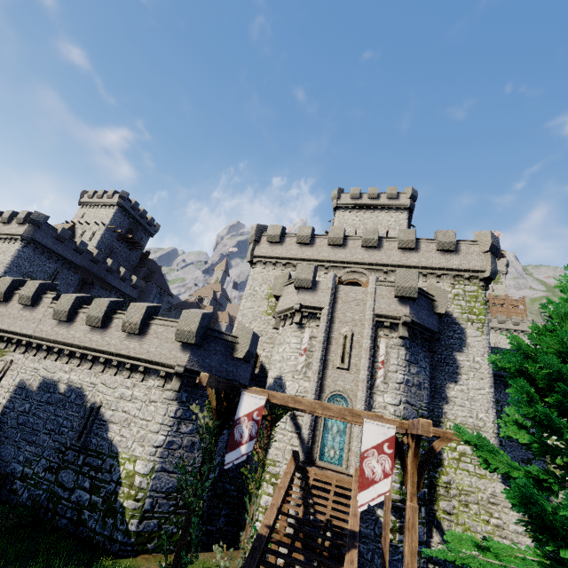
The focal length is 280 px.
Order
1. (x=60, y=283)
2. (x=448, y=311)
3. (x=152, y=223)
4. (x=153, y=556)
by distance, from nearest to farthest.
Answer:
(x=153, y=556), (x=448, y=311), (x=60, y=283), (x=152, y=223)

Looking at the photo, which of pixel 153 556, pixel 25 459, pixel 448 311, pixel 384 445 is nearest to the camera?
pixel 384 445

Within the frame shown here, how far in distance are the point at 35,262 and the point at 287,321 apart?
120ft

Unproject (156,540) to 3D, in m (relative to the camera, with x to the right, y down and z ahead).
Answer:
(-6.16, 12.43, 13.73)

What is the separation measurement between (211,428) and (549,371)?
8.58 metres

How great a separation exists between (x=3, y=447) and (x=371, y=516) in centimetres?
2117

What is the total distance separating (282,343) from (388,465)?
46.1 ft

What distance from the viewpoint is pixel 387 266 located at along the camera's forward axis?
2402 cm

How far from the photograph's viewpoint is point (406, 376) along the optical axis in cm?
1745

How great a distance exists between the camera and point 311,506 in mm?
11336

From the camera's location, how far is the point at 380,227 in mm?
38812

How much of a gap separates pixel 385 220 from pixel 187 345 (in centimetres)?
3239

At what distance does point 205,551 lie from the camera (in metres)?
14.9

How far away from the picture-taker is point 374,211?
4022 centimetres

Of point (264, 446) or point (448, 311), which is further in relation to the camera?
point (448, 311)

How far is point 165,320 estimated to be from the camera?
57.6 ft

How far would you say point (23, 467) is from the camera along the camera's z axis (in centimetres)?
1586

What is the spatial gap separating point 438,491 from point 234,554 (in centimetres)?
1199

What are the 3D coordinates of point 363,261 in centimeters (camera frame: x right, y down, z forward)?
(689, -196, 2464)

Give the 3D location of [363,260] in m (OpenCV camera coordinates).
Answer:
(6.90, -2.04, 24.69)

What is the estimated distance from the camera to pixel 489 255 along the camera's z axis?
22.1 meters

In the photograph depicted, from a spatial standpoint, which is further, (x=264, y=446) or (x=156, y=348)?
(x=156, y=348)

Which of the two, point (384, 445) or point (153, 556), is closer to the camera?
point (384, 445)
